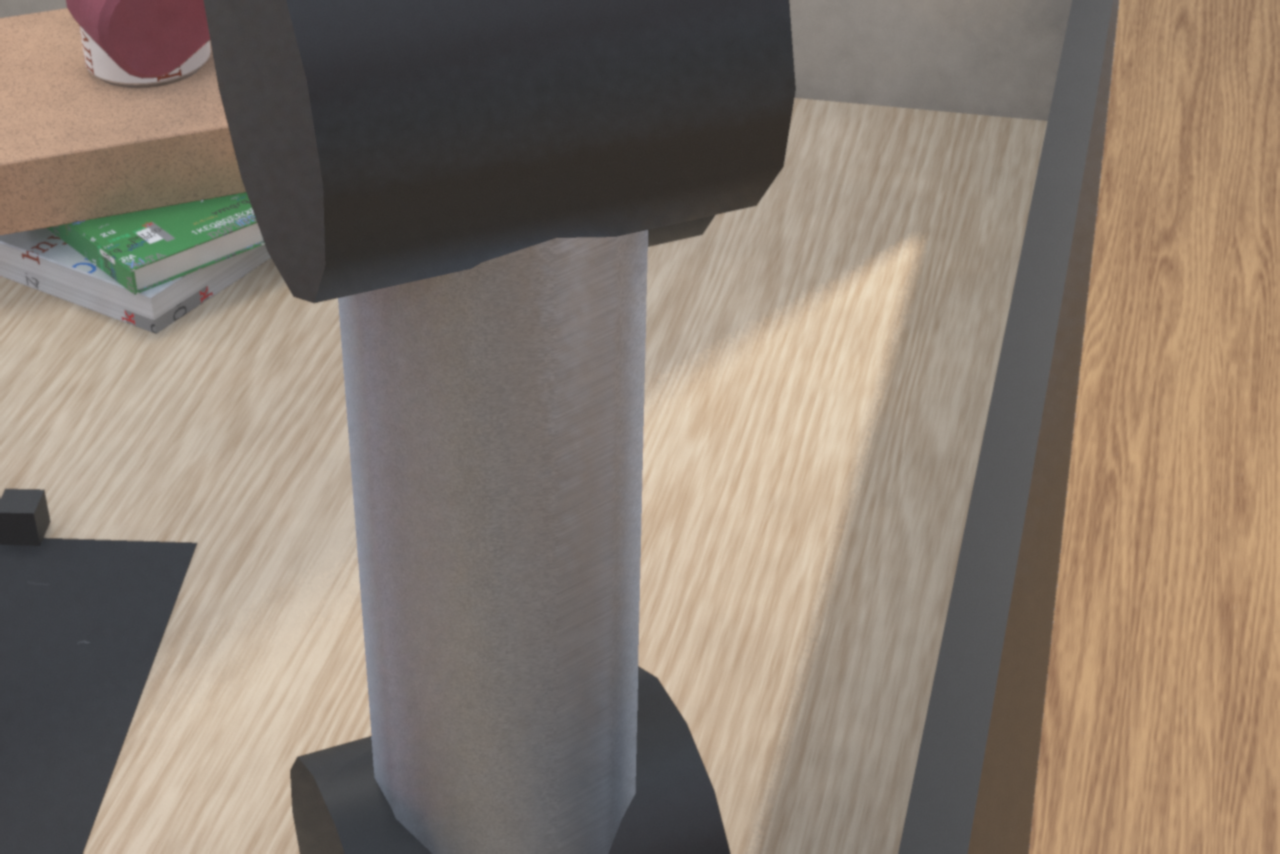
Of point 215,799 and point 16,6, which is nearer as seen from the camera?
point 215,799

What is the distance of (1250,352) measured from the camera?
256.0cm

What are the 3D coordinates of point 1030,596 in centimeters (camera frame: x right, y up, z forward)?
(16.7, -7.2, 101.7)

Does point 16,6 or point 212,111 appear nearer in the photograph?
point 212,111

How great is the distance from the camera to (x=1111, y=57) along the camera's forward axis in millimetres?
1312

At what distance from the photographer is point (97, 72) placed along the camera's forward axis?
4.104 ft

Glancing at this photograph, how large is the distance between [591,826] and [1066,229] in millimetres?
419

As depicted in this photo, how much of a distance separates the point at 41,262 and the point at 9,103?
89mm

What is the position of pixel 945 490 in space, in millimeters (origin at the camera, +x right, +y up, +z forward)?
(138, -29, 1075)

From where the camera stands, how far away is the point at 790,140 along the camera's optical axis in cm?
135.7

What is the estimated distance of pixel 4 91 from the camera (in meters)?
1.251

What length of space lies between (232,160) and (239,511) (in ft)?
0.773

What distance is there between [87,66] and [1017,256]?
500mm

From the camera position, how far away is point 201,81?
1257mm

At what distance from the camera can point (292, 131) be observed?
52.5 centimetres

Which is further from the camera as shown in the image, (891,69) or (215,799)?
(891,69)

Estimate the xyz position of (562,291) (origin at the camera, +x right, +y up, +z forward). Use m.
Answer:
(-0.018, 0.032, 0.568)

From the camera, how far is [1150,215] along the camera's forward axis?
2.809 metres

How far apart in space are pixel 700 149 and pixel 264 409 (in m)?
0.625

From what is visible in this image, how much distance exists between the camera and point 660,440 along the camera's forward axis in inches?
43.76

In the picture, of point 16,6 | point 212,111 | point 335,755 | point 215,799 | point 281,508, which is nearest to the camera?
point 335,755

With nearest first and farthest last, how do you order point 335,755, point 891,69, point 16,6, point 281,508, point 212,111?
point 335,755
point 281,508
point 212,111
point 891,69
point 16,6

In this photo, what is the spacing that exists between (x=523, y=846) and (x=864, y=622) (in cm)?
33.9
